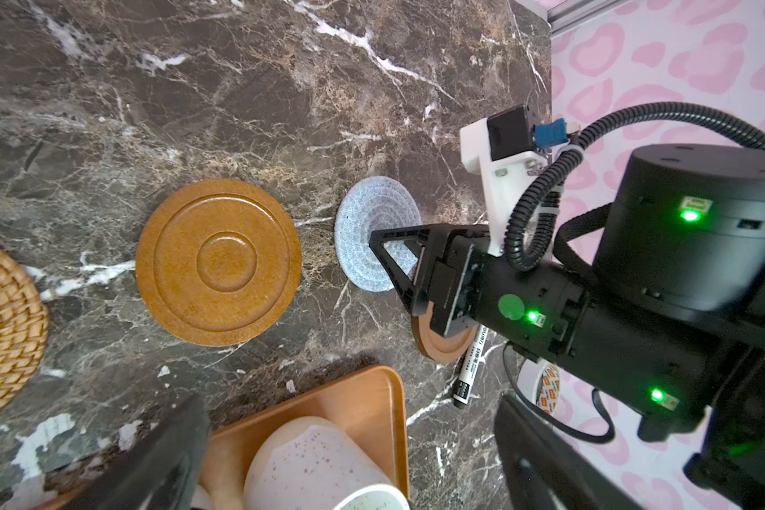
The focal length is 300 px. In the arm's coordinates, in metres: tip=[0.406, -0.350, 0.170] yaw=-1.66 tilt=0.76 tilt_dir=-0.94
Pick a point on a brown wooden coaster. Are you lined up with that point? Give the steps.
Brown wooden coaster: pixel (217, 258)
Going straight down, the gripper lands at: (230, 316)
Offset right in the picture ~ -0.009 m
Offset up in the picture ~ 0.039 m
Picture right, in the arm's axes = (cos(yaw), sin(yaw)) = (cos(-1.66), sin(-1.66)) = (-0.089, -0.996)
Picture up, in the arm's axes = (-sin(yaw), cos(yaw)) = (0.996, -0.089)
Move = offset right * picture right + offset up * picture up = -0.009 * (-0.089, -0.996) + 0.039 * (0.996, -0.089) = (0.040, 0.005) m
Goal = tip + move = (0.406, -0.350) + (0.040, 0.005) = (0.446, -0.345) m
Distance to move = sqrt(0.040**2 + 0.005**2) = 0.040 m
Lined up (within 0.02 m)? 0.040 >= 0.02, so no
